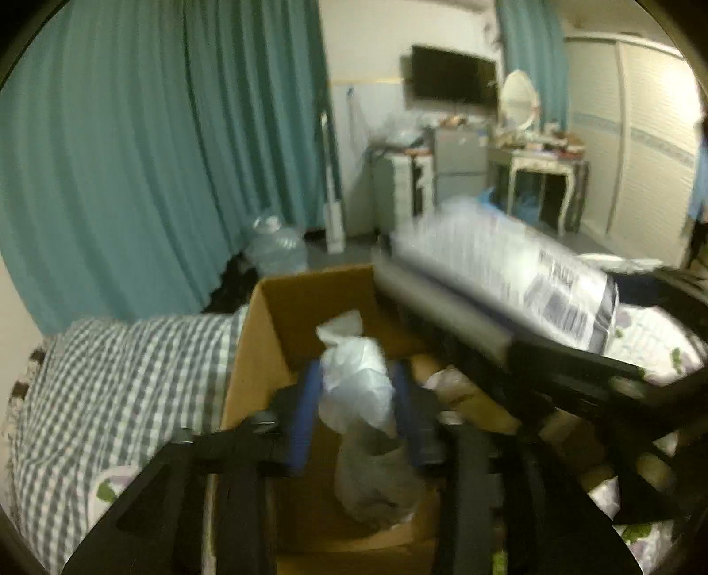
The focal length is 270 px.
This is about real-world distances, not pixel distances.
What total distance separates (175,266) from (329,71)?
1.51 meters

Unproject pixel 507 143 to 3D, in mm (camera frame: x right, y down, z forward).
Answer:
(1110, -1095, 1480)

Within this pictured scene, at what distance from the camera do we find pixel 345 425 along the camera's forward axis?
0.10 metres

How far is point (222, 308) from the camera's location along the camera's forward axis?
4.527ft

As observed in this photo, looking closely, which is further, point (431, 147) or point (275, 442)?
point (431, 147)

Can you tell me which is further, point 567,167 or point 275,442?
point 567,167

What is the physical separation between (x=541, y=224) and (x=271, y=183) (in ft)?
7.33

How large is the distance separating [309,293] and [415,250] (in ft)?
0.32

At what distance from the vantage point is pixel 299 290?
196 millimetres

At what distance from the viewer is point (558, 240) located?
168.6 cm

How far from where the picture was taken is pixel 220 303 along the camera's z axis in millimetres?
1417

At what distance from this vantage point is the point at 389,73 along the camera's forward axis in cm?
136.0

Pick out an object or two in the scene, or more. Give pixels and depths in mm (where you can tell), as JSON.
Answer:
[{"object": "water jug", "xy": [276, 248]}, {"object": "open cardboard box", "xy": [265, 336]}, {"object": "checked quilt", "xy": [124, 381], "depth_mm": 236}, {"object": "pack", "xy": [509, 266]}]

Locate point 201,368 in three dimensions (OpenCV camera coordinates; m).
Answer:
(-0.156, 0.073, 0.247)

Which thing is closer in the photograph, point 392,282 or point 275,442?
point 275,442

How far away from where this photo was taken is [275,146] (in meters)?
1.59

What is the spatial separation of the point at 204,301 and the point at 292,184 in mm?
989

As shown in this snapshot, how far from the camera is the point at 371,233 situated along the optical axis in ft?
6.60
